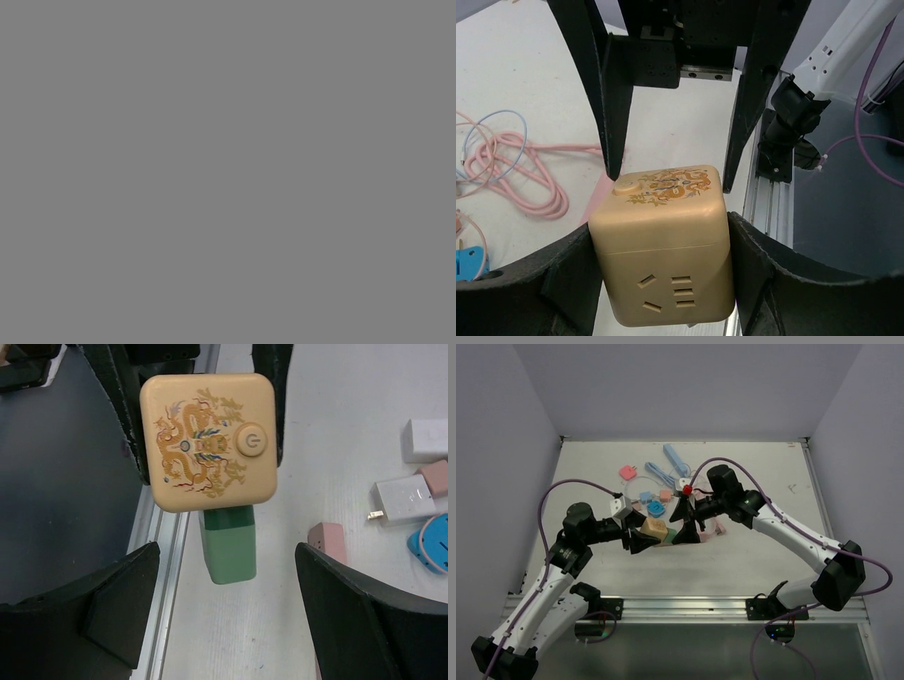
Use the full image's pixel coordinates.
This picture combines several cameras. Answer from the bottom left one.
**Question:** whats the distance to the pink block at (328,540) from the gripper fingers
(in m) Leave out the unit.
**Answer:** 0.203

